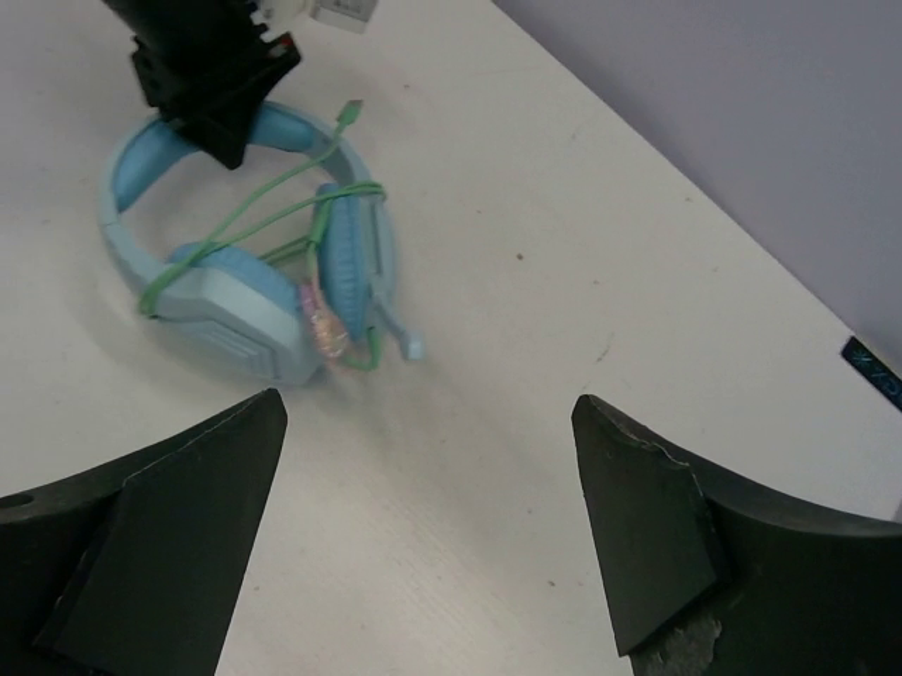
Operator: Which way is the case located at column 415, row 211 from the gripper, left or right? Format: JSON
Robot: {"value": null}
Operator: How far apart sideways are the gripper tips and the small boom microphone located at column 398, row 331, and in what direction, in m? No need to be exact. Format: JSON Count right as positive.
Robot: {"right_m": -0.03}
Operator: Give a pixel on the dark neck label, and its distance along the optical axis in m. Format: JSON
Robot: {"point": null, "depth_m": null}
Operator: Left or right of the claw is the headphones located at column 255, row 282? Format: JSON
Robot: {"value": "left"}
